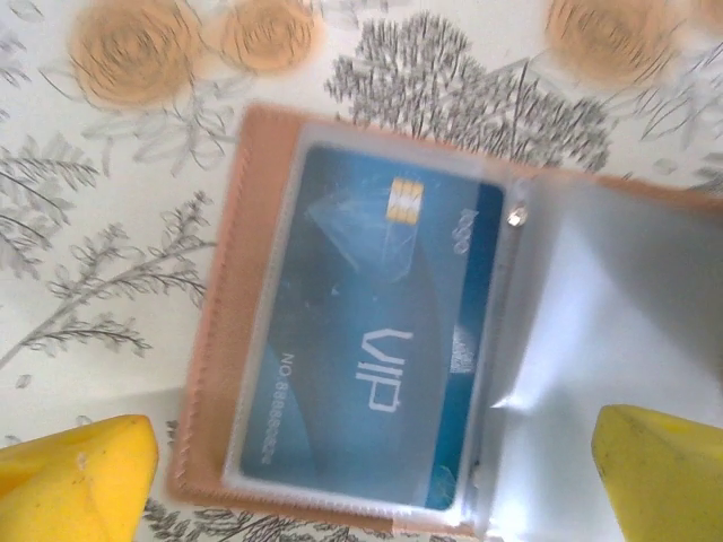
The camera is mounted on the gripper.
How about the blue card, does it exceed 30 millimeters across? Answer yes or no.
yes

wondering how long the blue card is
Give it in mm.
Estimated 93 millimeters.

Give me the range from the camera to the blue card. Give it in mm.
Somewhere near 119 millimeters.

